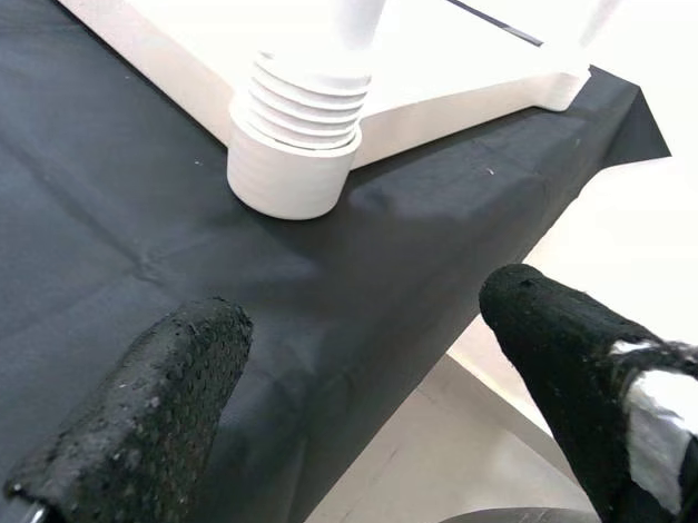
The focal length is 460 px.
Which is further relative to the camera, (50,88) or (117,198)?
(50,88)

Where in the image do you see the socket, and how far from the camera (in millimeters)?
(296, 164), 184 millimeters

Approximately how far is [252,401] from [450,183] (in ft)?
0.612

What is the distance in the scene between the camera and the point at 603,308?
7.5 cm

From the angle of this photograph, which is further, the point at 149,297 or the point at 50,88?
the point at 50,88

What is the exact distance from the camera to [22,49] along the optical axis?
9.78 inches

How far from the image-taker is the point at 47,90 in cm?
22.7

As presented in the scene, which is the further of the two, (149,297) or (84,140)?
(84,140)

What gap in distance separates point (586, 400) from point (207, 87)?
216mm

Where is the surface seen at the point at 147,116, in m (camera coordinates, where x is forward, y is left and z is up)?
(0.234, 0.104, 0.075)

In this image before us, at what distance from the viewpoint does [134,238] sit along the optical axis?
0.173m

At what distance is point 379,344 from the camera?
7.30 inches

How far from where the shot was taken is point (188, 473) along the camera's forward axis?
71 millimetres

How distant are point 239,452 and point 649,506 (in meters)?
0.107

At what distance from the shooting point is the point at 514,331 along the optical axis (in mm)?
89

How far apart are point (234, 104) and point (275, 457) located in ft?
0.438

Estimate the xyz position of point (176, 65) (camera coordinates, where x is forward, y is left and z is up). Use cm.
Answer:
(23.4, 8.9, 10.1)

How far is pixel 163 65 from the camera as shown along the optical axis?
241 mm
